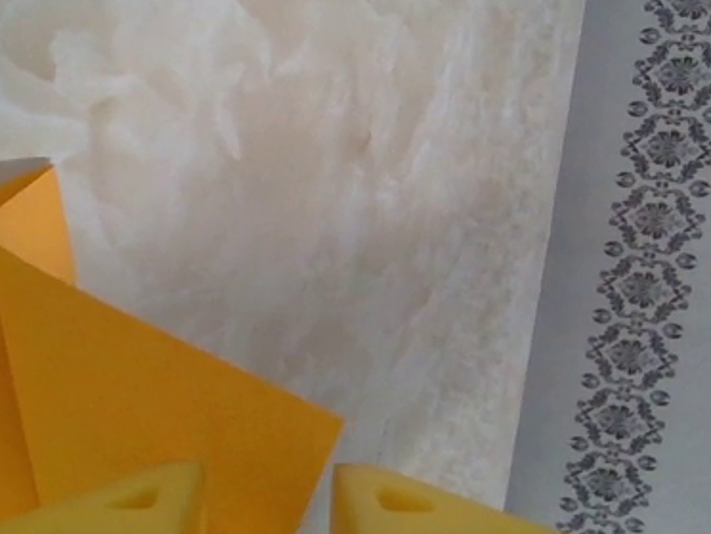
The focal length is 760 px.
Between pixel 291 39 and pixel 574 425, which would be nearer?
pixel 291 39

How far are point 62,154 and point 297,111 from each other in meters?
0.095

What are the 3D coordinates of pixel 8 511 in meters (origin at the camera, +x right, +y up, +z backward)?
(-0.071, -0.050, -0.149)

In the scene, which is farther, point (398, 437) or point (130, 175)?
point (398, 437)

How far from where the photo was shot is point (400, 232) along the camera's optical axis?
0.325 m

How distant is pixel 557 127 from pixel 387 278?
0.315 m

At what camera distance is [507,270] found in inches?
20.36

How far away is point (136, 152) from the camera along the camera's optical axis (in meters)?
0.164

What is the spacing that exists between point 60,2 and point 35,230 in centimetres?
4.4

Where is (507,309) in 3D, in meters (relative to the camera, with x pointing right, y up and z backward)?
(0.103, -0.028, -0.539)

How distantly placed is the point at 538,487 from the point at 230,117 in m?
0.612

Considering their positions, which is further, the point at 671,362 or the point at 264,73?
the point at 671,362

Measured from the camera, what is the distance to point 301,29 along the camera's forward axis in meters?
0.218

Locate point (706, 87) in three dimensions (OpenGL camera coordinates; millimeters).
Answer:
(275, 143, -622)

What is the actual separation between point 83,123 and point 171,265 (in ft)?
0.155

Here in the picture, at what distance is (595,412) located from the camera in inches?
27.22

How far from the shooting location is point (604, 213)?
66.3 cm

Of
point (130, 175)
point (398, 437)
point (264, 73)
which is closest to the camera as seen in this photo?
point (130, 175)

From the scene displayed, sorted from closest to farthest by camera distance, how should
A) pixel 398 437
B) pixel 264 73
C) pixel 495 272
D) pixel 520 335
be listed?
pixel 264 73 → pixel 398 437 → pixel 495 272 → pixel 520 335

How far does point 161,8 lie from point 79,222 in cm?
5.2

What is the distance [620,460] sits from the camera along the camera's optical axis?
69.0cm

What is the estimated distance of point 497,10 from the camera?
1.278 feet

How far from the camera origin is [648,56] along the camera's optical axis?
0.633 m
